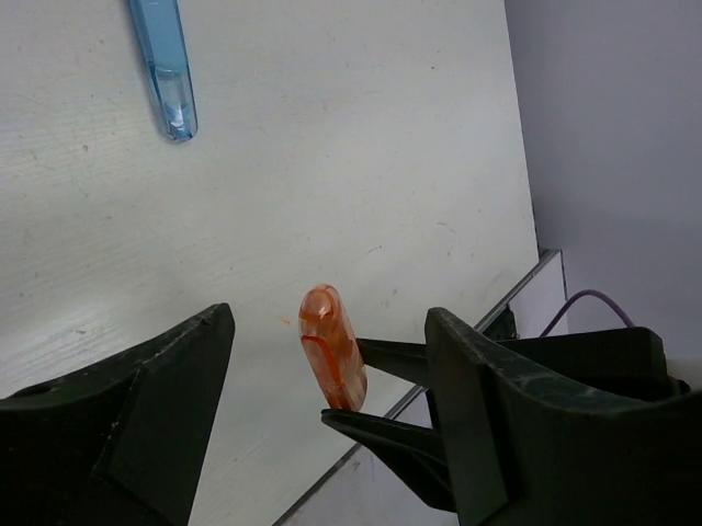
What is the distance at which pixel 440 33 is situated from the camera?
0.449 m

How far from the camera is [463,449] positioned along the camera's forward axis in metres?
0.105

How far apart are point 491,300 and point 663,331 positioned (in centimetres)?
30.7

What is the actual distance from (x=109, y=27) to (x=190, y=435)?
0.757ft

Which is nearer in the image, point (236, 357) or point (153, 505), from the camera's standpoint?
point (153, 505)

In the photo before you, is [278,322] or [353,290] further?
[353,290]

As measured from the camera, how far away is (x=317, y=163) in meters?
0.342

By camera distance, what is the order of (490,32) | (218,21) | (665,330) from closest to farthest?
(218,21)
(490,32)
(665,330)

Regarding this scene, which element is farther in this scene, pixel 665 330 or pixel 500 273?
pixel 665 330

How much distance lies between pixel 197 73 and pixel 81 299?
0.154 metres

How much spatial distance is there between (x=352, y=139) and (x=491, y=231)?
26.5 centimetres

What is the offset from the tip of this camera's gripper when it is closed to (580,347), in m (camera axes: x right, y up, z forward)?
(0.099, -0.015, 0.019)

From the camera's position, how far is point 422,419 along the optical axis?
0.455 meters

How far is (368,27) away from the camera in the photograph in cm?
37.4

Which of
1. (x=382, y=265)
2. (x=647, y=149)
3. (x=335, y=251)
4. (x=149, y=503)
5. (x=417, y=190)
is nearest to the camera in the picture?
(x=149, y=503)

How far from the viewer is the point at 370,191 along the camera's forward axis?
0.387 m

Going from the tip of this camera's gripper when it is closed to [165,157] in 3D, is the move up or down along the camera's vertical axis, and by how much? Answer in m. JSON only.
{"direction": "up", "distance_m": 0.083}

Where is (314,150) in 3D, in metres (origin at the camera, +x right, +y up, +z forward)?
(-0.022, 0.092, 0.339)

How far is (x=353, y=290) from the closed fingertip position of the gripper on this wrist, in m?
0.230

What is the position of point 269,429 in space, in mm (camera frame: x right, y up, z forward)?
(-55, -122, 323)

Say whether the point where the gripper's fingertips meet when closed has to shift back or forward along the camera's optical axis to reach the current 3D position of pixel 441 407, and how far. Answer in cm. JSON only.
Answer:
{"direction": "back", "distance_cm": 2.1}

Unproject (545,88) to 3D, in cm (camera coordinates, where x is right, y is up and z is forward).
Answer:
(28.8, 25.4, 60.6)

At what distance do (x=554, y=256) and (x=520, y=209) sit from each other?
137 mm

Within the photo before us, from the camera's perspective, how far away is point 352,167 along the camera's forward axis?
0.370 m

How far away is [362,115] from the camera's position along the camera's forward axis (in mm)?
375

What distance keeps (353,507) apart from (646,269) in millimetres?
538

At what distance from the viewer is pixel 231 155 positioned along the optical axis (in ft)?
0.952
